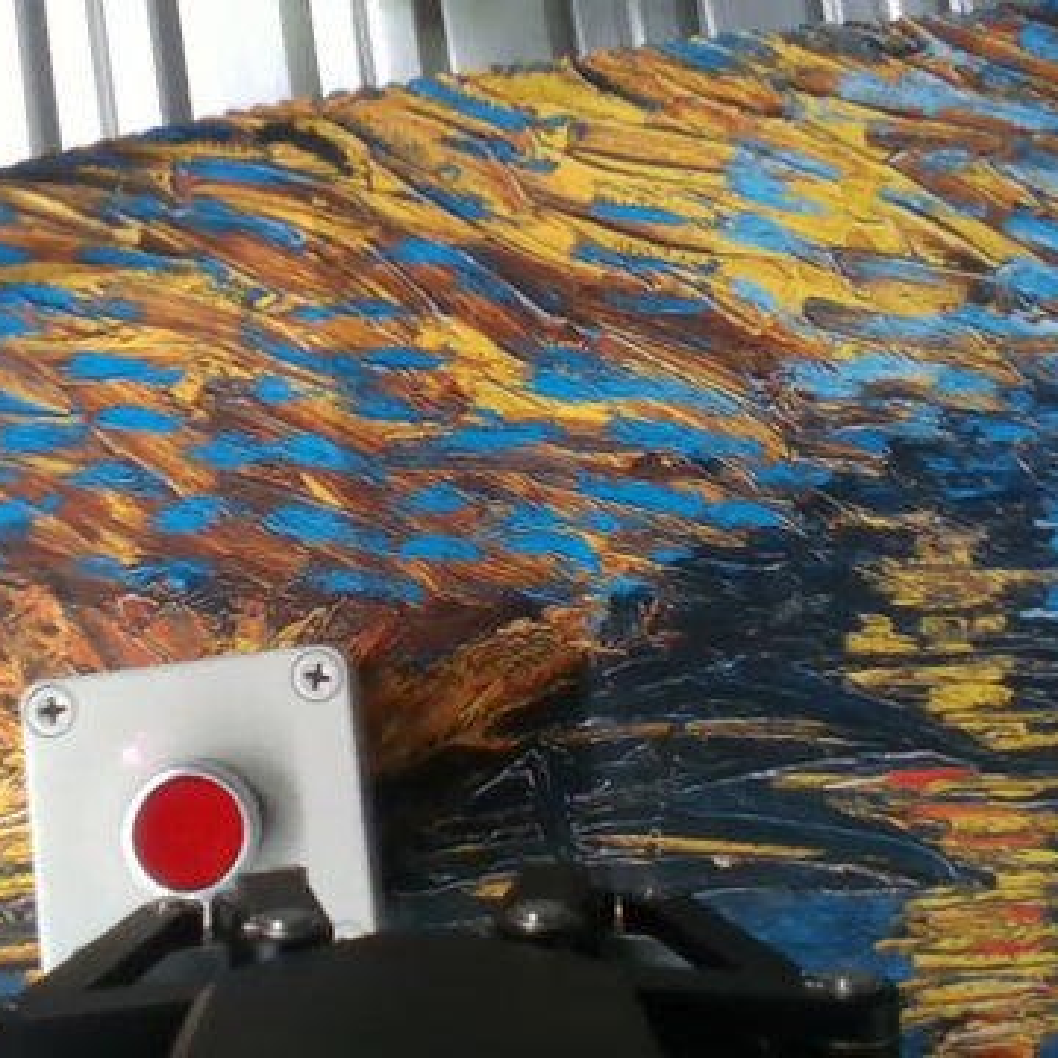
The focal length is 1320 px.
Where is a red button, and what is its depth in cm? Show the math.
Pixel: (189, 824)
Endpoints: (133, 833), (248, 833)
Size in pixels = 248 - 133 = 115 px
True size ≈ 2.4 cm
Distance = focal length · true size / size in pixels = 1320 · 2.4 / 115 = 27.5 cm
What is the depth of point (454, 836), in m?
0.38
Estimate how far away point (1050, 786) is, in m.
0.38
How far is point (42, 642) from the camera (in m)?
0.38
